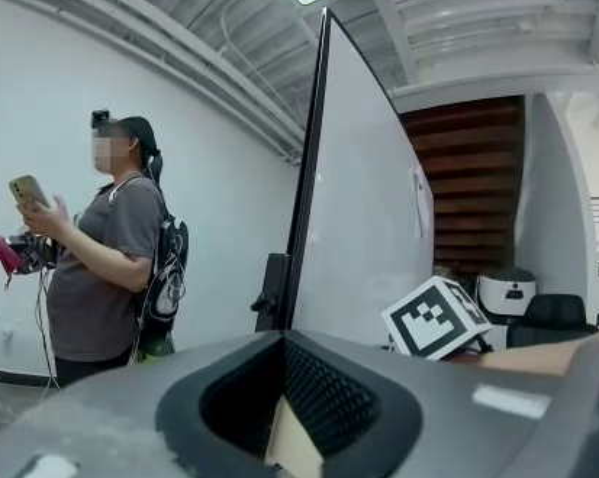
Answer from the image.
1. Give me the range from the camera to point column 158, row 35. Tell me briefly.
Estimated at 3.2 ft.
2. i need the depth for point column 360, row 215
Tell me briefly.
About 1.3 ft from the camera.
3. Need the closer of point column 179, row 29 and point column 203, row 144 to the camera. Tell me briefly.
Point column 179, row 29.
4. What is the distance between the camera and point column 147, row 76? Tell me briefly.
Close to 4.0 ft.
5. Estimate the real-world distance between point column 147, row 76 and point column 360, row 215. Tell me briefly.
approx 6.6 ft
